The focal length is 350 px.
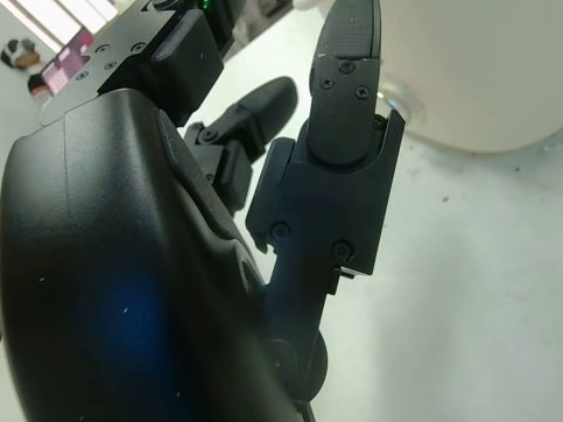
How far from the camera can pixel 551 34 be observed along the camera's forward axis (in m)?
0.135

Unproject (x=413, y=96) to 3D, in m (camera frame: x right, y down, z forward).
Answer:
(0.066, -0.058, 0.173)

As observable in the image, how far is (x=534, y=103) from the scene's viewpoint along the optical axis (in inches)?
5.97

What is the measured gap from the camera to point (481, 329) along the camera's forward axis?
0.463 ft

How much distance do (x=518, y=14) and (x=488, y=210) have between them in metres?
0.083

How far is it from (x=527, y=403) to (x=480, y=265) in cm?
5.3

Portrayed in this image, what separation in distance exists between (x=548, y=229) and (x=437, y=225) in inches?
1.74

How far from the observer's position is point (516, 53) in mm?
138

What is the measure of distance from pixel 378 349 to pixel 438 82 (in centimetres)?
12.3

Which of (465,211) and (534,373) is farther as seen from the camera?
(465,211)

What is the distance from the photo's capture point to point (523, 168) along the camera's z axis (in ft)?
0.548

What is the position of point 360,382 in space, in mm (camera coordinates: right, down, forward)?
(34, 74, 158)

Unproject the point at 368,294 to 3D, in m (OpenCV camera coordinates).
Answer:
(0.044, 0.042, 0.181)

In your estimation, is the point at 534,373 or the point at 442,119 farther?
the point at 442,119

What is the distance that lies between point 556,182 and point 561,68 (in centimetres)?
4.8

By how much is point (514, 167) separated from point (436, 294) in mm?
73

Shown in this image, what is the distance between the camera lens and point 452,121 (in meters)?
0.170

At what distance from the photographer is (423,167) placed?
0.206 metres

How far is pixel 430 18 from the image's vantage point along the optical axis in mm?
135

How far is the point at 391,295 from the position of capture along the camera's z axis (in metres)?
0.173
